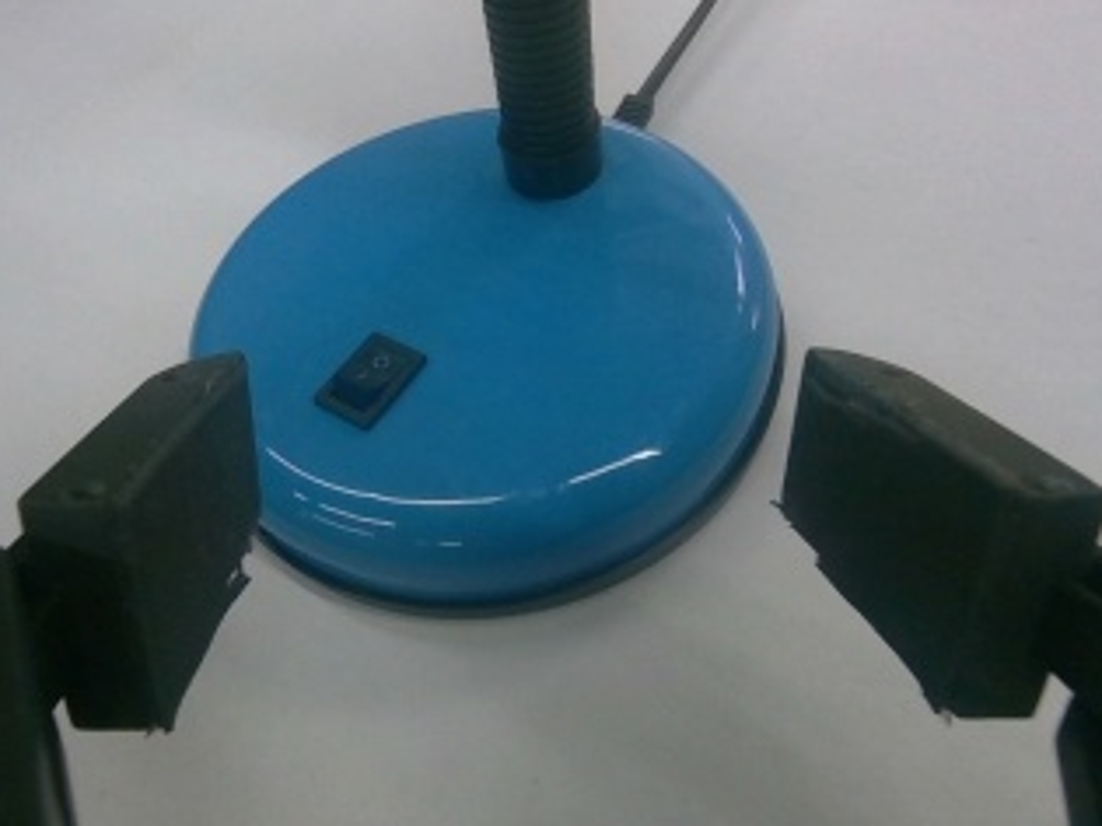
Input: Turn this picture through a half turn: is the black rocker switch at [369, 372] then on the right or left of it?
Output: right
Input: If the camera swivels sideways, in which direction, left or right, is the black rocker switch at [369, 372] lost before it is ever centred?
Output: right
